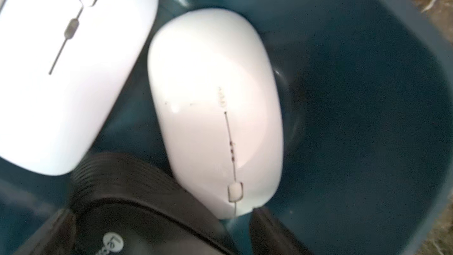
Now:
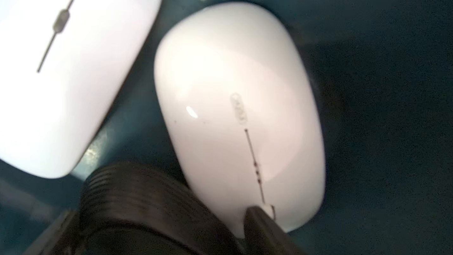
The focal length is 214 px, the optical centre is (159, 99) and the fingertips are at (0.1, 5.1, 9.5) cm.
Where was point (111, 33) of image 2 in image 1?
[114, 38]
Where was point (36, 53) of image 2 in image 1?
[47, 57]
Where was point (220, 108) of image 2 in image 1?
[204, 94]
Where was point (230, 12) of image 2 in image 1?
[214, 20]
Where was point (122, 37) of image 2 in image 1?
[124, 42]
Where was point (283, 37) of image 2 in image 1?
[253, 39]
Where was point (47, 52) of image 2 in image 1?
[59, 56]
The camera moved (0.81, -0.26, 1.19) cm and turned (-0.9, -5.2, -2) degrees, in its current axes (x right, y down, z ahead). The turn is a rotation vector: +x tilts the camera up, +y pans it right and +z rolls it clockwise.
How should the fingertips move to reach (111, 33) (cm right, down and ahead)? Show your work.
Same point in image 1: (114, 38)
Lens distortion: small
Without the rotation = (114, 38) rotated by (0.9, 5.2, 2) degrees = (136, 34)
Shift in x = 136 - 111 = 25 px
Pixels from centre = 136 - 159 = -23 px
Depth = (focal length × move right - pixels from centre × move ahead) / shift = (214 × 0.81 - (-23) × 1.19) / 25 = (173.34 - (-27.37)) / 25 = 200.71 / 25 = 8.0 cm
Right of the camera ≈ -1.8 cm
Down from the camera ≈ -2.3 cm
Offset = (right, down, depth) - fingertips = (-1.8, -2.3, 8.0) - (0.1, 5.1, 9.5) = (-1.9, -7.4, -1.5) cm
Between the fingers? no
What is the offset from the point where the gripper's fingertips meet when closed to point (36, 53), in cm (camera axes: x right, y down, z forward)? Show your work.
Same point in image 1: (47, 57)
Lens distortion: small
Without the rotation = (47, 57) rotated by (0.9, 5.2, 2) degrees = (72, 52)
Shift in x = 72 - 36 = 36 px
Pixels from centre = 72 - 159 = -87 px
Depth = (focal length × move right - pixels from centre × move ahead) / shift = (214 × 0.81 - (-87) × 1.19) / 36 = (173.34 - (-103.53)) / 36 = 276.87 / 36 = 7.7 cm
Right of the camera ≈ -4.4 cm
Down from the camera ≈ -1.5 cm
Offset = (right, down, depth) - fingertips = (-4.4, -1.5, 7.7) - (0.1, 5.1, 9.5) = (-4.5, -6.6, -1.8) cm
Between the fingers? no
